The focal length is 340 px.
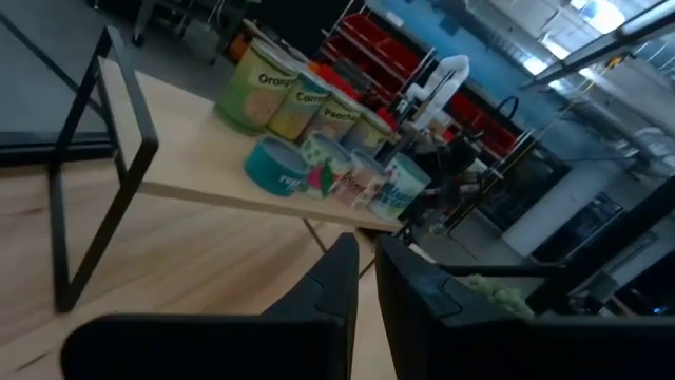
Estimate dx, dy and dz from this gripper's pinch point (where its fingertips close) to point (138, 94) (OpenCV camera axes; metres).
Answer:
(-0.166, -0.095, 0.153)

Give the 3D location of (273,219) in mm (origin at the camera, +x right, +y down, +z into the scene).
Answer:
(-117, 47, 607)

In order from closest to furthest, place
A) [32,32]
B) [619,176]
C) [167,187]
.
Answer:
[167,187]
[32,32]
[619,176]

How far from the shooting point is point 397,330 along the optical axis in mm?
81

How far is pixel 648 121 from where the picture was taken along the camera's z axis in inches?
133.37

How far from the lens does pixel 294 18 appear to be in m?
3.564

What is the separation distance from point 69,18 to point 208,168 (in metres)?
3.279

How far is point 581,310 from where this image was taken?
0.886 m

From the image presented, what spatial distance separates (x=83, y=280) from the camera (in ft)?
0.883

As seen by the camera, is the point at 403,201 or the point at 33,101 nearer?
the point at 403,201

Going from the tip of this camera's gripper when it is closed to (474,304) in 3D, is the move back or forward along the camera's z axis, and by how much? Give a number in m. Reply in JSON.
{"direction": "back", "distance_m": 0.047}

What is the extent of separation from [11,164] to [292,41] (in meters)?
3.591

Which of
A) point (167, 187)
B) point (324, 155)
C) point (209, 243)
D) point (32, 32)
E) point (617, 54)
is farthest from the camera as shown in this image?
point (617, 54)

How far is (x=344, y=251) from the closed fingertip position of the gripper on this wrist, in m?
0.023

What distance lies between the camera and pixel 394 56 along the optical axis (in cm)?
356.7

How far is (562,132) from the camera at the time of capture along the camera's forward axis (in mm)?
3890

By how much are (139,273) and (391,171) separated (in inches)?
13.08

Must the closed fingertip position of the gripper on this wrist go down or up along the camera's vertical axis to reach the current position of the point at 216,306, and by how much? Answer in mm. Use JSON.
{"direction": "down", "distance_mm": 109}

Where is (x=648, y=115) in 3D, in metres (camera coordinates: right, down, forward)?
(2.951, -0.738, 3.233)

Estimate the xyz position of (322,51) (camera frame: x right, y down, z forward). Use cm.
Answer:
(-18.7, -149.7, 360.4)

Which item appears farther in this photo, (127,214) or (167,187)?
(127,214)

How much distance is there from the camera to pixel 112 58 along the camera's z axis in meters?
0.348

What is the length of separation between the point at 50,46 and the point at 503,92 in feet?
12.964

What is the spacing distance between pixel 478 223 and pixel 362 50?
269.2 cm

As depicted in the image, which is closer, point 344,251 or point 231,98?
point 344,251

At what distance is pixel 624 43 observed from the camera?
226.6 centimetres

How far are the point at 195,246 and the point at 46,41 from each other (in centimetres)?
263.1
